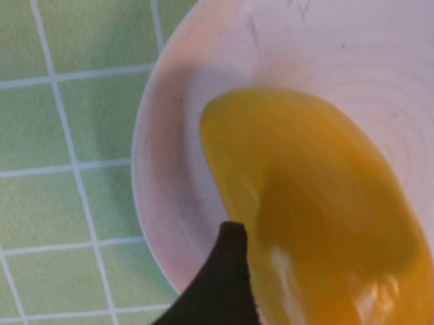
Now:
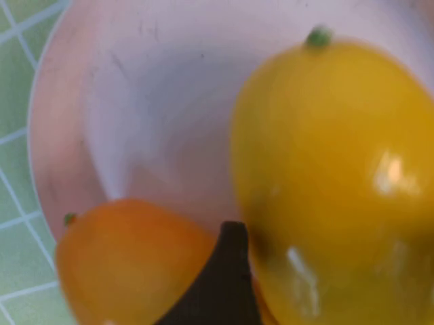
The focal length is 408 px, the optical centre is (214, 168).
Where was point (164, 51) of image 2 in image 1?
[306, 30]
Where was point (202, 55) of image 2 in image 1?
[342, 46]
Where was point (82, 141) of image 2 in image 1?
[183, 97]
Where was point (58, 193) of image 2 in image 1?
[147, 147]
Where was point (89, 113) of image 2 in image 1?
[202, 71]
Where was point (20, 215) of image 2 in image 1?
[68, 160]
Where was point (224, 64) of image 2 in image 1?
[360, 60]
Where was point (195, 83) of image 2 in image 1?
[325, 70]
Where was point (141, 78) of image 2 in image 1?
[271, 51]
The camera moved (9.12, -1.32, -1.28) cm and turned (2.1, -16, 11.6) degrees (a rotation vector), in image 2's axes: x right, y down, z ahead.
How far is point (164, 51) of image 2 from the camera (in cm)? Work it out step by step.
In image 1: (306, 30)
Lens distortion: small
With the camera's turn undone = (306, 30) rotated by (-2.1, 16, -11.6) degrees = (402, 5)
Disparity in x = 402 - 164 = 238 px
Pixels from centre = 402 - 214 = 188 px
Depth = (focal length * move right - pixels from centre * move ahead) / disparity = (408 * 9.12 - 188 * (-1.28)) / 238 = (3720.96 - (-240.64)) / 238 = 3961.6 / 238 = 16.6 cm
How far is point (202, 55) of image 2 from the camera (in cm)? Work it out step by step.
In image 1: (342, 46)
Lens distortion: small
With the camera's turn undone = (342, 46) rotated by (-2.1, 16, -11.6) degrees = (449, 9)
Disparity in x = 449 - 202 = 247 px
Pixels from centre = 449 - 214 = 235 px
Depth = (focal length * move right - pixels from centre * move ahead) / disparity = (408 * 9.12 - 235 * (-1.28)) / 247 = (3720.96 - (-300.8)) / 247 = 4021.76 / 247 = 16.3 cm
